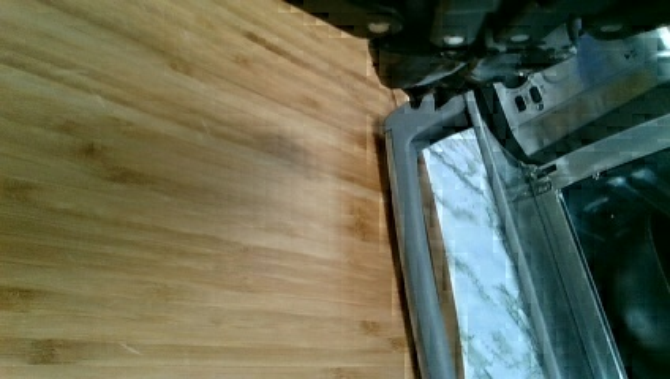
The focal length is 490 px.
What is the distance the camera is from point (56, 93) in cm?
18.3

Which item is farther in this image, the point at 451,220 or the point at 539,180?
the point at 539,180

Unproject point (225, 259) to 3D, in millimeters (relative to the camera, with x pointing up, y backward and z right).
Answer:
(-31, -202, -49)

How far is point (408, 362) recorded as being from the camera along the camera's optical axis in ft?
0.82

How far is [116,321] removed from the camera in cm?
16.4

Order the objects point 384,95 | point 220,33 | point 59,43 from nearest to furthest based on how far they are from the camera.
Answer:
point 59,43 → point 220,33 → point 384,95

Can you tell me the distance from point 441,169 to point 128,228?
0.920 ft

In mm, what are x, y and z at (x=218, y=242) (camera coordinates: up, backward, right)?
(-24, -204, -52)

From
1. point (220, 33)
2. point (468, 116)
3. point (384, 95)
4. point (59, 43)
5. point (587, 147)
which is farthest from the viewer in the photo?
point (587, 147)

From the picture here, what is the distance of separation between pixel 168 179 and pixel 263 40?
0.393ft

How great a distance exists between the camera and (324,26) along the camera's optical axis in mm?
338

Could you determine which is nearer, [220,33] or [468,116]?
[220,33]

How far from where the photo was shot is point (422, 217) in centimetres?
28.0

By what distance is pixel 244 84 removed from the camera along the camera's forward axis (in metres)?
0.26

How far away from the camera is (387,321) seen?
0.827ft

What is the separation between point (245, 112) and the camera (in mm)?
247

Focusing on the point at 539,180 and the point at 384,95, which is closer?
the point at 384,95

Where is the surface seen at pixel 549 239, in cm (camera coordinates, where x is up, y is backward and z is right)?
(-4.5, -40.1, 17.0)

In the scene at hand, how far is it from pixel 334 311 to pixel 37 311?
0.403ft

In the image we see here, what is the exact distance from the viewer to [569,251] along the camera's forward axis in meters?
0.39

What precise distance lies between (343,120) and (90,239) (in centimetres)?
17.1

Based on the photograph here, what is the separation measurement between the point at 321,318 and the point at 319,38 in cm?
19.0

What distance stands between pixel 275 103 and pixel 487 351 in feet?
0.73
